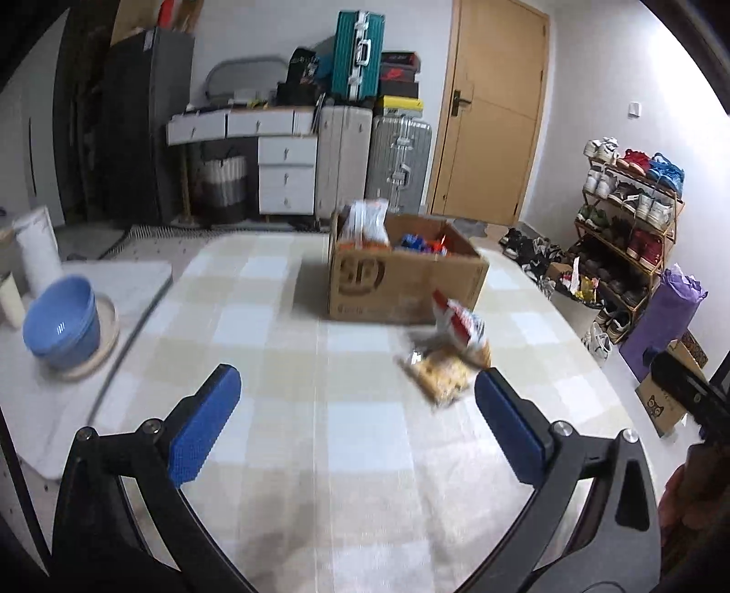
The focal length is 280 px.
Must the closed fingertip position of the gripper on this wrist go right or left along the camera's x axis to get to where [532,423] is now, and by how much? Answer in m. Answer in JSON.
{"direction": "right", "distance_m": 0.055}

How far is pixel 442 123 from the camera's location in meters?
2.283

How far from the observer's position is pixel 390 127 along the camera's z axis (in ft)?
5.607

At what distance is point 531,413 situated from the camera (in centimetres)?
7.5

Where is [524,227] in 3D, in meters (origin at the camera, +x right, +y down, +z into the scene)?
(1.944, -0.708, 2.861)

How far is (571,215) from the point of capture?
2.052 metres

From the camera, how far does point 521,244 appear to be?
2.201m

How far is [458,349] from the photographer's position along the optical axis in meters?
0.358

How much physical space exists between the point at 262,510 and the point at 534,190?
11.701 ft

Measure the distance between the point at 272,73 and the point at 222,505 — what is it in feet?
8.355

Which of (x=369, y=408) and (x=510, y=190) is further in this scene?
(x=510, y=190)

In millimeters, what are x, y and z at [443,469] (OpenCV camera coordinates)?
(86, 186, 234)

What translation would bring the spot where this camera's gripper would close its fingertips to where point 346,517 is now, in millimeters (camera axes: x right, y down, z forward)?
(-12, 171, 58)

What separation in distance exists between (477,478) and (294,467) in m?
0.186

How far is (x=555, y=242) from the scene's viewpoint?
2.320 m

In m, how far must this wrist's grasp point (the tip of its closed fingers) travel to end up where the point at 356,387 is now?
0.207

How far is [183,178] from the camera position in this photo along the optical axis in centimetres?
185.2

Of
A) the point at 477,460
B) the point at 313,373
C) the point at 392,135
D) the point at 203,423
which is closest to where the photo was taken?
the point at 203,423

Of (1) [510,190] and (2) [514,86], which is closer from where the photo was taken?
(2) [514,86]

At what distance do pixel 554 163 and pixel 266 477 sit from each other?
131.54 inches

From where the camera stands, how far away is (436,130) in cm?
231.9

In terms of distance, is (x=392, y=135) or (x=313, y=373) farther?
(x=392, y=135)

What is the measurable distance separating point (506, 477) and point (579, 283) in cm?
134.2

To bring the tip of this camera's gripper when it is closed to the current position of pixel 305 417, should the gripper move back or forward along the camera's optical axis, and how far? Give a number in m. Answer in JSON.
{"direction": "forward", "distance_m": 0.148}

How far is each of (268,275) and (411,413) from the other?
352mm

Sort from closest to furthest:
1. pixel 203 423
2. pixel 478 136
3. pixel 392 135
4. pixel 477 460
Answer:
pixel 203 423 < pixel 477 460 < pixel 392 135 < pixel 478 136

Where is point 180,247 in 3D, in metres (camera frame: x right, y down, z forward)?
(-1.265, -0.284, 1.679)
